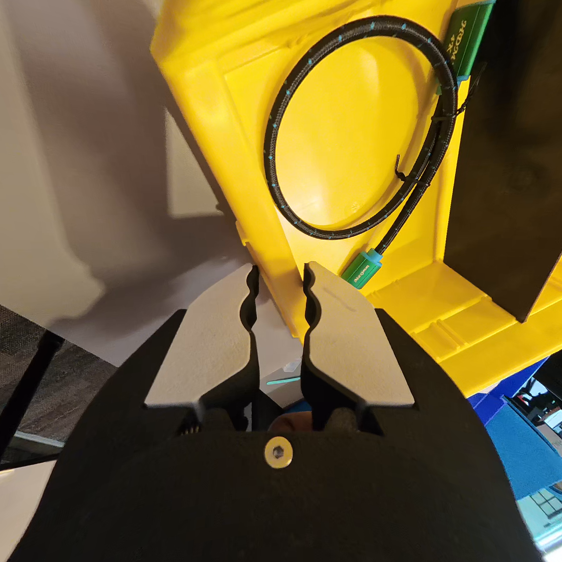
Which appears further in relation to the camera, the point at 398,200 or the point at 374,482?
the point at 398,200

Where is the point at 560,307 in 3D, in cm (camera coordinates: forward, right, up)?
(17.2, 19.8, -1.9)

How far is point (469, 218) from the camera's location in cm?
17.5

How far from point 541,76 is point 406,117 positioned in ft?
0.181

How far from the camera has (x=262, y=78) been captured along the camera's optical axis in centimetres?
10.8

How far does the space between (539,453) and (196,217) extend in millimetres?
586

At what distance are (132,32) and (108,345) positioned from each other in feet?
0.570

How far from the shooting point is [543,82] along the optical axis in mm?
112

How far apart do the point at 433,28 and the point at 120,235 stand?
0.190 m

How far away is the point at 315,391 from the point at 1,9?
0.535 feet

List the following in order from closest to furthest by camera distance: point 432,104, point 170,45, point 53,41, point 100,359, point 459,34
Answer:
point 170,45 → point 53,41 → point 459,34 → point 432,104 → point 100,359

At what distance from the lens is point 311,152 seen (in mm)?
136

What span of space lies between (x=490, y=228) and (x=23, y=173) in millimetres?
260

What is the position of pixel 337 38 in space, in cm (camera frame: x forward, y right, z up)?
(10.1, 2.3, 9.9)

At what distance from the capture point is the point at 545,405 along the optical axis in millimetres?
2940

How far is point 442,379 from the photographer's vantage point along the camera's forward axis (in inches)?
2.66

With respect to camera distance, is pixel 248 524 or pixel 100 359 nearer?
pixel 248 524

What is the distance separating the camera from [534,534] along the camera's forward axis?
3.870m

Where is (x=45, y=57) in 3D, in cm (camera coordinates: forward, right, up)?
(9.3, -8.8, 8.4)

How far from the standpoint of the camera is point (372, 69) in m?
0.121

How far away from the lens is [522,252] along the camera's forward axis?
151mm

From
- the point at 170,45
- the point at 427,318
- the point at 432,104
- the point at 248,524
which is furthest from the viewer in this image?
the point at 427,318
